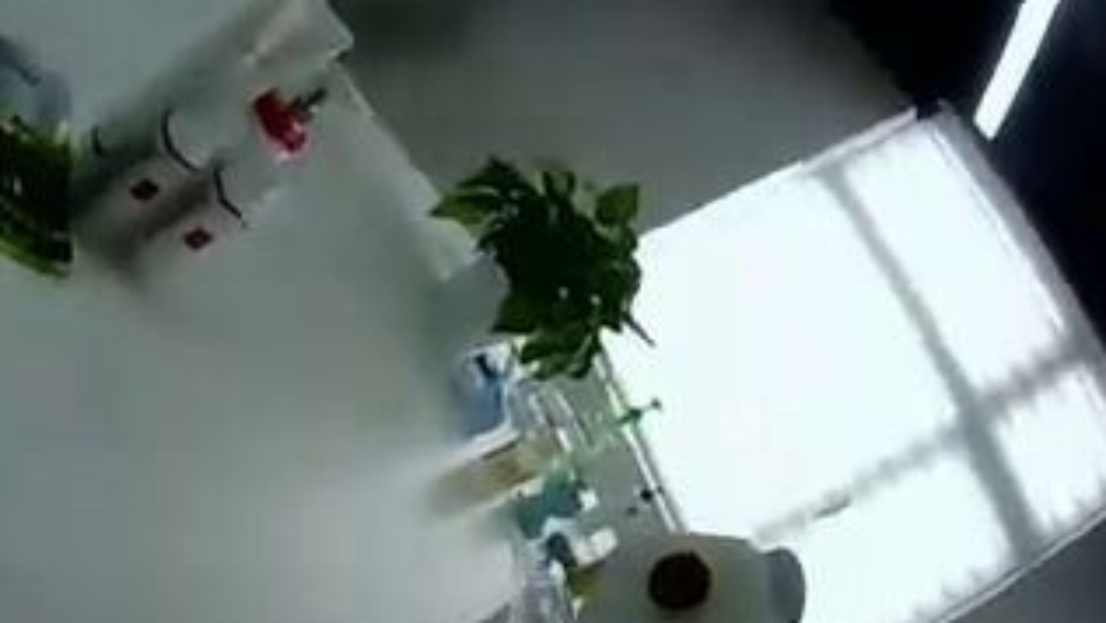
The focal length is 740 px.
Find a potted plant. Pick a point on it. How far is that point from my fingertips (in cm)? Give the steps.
Where the fingertips would meet: pixel (483, 614), depth: about 12.4 cm
Potted plant: pixel (554, 232), depth: about 116.1 cm
Ahead = object depth - fingertip depth = 116.1 - 12.4 = 103.7 cm
Right of the fingertips: about 9.2 cm
Down from the fingertips: about -20.2 cm
Total distance = sqrt(ahead^2 + right^2 + down^2) = sqrt(103.7^2 + 9.2^2 + (-20.2)^2) = 106.0 cm
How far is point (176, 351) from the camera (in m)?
0.421
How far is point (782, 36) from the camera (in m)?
2.739
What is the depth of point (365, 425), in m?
0.668
